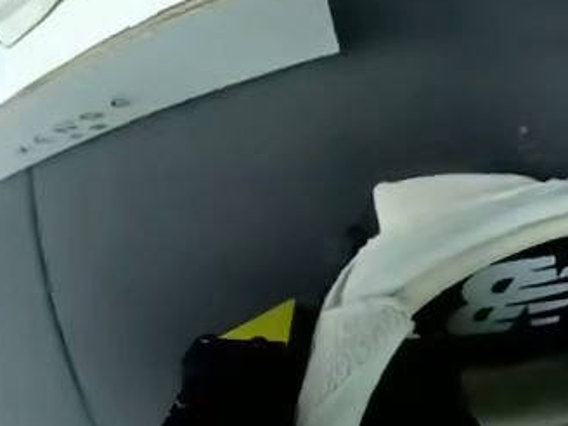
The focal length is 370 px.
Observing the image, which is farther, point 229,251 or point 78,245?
point 78,245

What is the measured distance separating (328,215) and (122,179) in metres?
0.152

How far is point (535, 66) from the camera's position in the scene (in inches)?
7.10

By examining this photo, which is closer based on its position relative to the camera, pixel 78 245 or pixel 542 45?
pixel 542 45

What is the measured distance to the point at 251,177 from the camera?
22.9cm

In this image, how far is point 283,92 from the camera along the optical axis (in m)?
0.219

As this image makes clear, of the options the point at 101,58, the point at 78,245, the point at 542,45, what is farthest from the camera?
the point at 78,245

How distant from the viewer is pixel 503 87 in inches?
7.40

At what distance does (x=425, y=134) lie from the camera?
203 millimetres

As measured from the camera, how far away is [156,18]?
12.6 cm

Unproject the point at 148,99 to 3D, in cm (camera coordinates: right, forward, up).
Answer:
(-8.6, 20.9, 6.8)

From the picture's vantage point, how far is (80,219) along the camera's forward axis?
0.872 ft

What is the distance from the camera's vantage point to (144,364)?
0.267m

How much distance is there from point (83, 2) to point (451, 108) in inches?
12.11

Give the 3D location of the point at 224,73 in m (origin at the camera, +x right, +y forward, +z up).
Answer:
(-0.036, 0.197, 0.079)

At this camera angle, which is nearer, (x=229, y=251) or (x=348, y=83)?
(x=348, y=83)

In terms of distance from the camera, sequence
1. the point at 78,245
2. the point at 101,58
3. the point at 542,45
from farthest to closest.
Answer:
the point at 78,245 > the point at 542,45 > the point at 101,58

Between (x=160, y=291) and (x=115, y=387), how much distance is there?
0.402 feet

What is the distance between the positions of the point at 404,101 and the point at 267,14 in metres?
0.103

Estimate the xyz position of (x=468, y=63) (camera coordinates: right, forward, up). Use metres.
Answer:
(0.113, 0.191, 0.091)

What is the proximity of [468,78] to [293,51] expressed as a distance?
4.29 inches

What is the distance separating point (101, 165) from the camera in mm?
256

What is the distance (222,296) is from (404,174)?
5.62 inches
